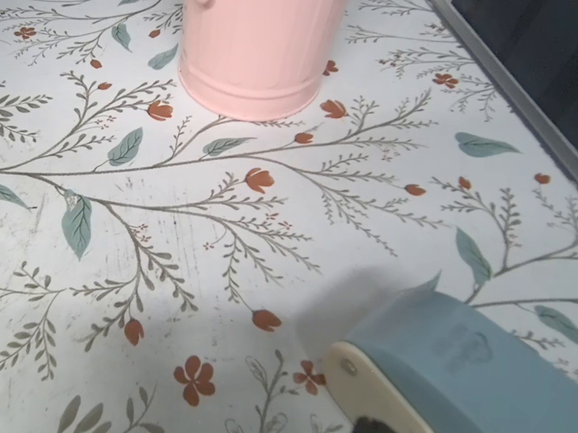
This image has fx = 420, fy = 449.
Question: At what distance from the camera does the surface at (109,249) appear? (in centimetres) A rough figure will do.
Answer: around 19 centimetres

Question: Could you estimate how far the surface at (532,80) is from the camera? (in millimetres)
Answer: around 379 millimetres

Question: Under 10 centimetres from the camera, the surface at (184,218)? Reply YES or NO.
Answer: NO

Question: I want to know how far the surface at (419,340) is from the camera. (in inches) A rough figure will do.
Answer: around 6 inches

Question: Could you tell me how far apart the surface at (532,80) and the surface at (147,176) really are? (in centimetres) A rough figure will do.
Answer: around 30 centimetres

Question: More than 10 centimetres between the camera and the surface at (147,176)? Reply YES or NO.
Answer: YES

